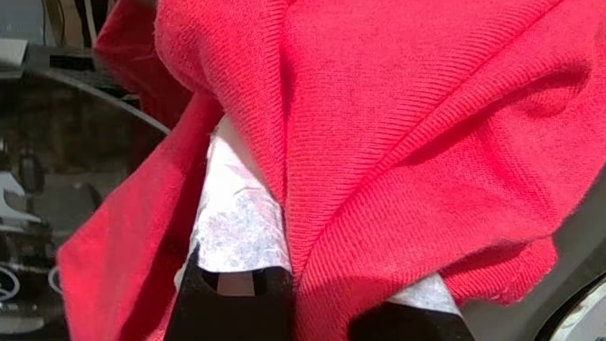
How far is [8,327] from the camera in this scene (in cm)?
48.2

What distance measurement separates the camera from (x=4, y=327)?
481mm

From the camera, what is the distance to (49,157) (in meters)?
0.330

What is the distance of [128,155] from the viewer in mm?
335

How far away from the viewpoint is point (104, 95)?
29.4 centimetres

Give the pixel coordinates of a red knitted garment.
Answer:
(409, 35)

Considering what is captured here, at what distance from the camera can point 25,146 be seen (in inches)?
12.64

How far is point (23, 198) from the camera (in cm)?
35.9

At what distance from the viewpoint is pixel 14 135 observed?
12.34 inches

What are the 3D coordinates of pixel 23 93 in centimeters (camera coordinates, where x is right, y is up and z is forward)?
(-14.7, 4.0, 28.8)
